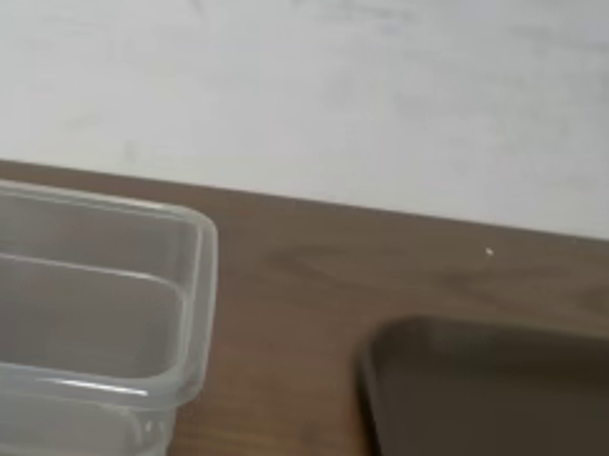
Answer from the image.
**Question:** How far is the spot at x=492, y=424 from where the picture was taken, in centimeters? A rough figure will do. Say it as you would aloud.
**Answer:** Forty-one centimetres.

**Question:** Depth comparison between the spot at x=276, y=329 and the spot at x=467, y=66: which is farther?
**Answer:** The spot at x=467, y=66.

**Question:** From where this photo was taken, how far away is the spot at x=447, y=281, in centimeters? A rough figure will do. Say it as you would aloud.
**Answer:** Fifty-five centimetres.

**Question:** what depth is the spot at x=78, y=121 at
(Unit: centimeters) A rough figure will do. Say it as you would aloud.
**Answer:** Fifty-nine centimetres.

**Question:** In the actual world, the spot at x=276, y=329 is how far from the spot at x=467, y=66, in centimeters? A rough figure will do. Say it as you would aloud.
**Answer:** Twenty-five centimetres.

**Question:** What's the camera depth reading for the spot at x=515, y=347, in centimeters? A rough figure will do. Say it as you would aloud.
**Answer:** Forty-eight centimetres.

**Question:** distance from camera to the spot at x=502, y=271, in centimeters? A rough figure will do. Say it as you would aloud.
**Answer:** Fifty-seven centimetres.

